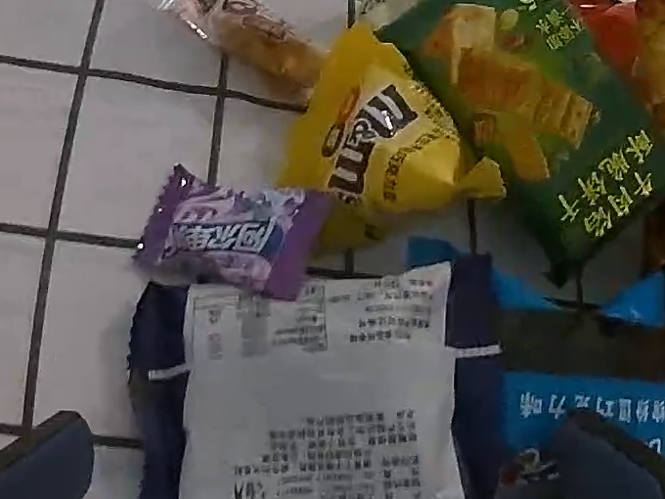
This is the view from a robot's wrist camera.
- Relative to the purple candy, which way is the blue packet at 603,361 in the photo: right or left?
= right
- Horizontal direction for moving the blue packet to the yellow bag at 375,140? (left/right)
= left
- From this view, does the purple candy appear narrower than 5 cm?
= Yes.
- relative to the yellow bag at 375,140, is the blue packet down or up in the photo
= down
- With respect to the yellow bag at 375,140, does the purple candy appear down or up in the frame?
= down
